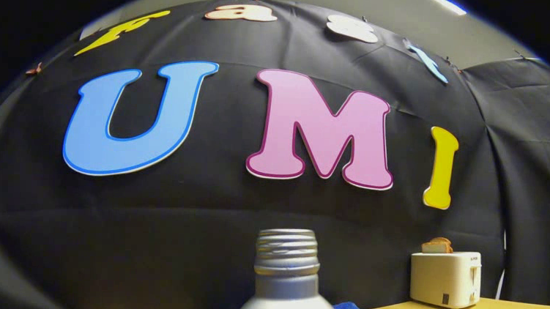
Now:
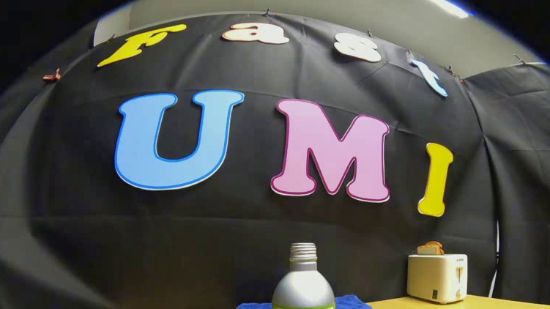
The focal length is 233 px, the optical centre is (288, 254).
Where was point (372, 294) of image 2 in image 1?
[371, 300]
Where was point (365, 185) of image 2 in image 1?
[365, 169]
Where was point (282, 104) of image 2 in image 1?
[264, 74]
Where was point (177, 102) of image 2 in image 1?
[141, 77]
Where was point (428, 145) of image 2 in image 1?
[433, 129]
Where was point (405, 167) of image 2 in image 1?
[408, 151]
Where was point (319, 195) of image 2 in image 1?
[309, 179]
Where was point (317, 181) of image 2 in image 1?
[306, 162]
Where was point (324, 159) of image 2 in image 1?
[315, 136]
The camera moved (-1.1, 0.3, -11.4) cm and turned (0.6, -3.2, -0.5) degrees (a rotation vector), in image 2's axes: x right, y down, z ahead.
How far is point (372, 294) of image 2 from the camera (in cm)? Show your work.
Same point in image 1: (371, 300)
Lens distortion: too large to triangulate
Depth by eye ≈ 63.8 cm
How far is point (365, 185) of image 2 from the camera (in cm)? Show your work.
Same point in image 1: (365, 169)
Lens distortion: too large to triangulate
Depth by eye ≈ 54.6 cm
